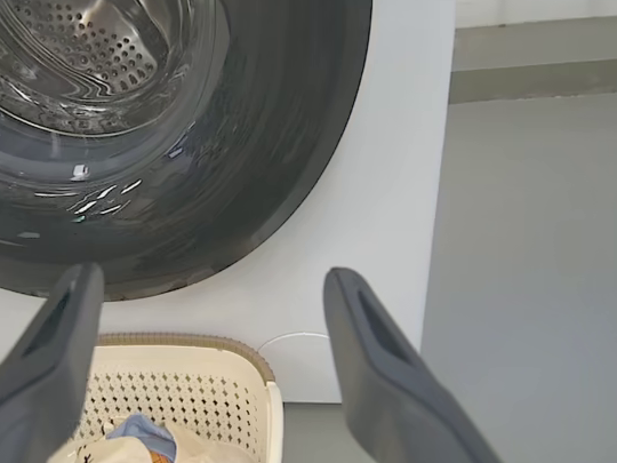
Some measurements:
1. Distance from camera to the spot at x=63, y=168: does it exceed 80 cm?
nope
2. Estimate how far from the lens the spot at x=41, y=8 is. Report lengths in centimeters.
39.1 cm, roughly.
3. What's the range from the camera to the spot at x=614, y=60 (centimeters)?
114.8 cm.
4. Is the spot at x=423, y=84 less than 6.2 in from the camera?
nope
